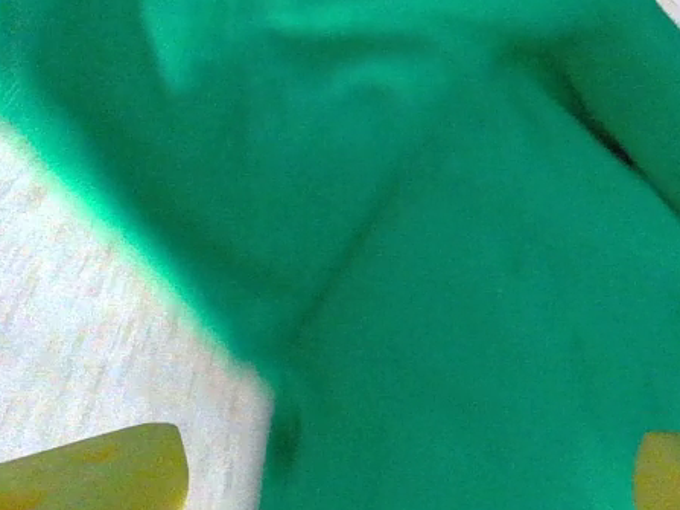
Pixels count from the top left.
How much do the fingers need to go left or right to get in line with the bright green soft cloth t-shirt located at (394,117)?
Left 0.5 cm
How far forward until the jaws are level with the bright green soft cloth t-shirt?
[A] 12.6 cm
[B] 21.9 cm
[A]
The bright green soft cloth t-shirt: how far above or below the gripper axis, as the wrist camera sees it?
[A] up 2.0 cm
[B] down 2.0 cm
[A]
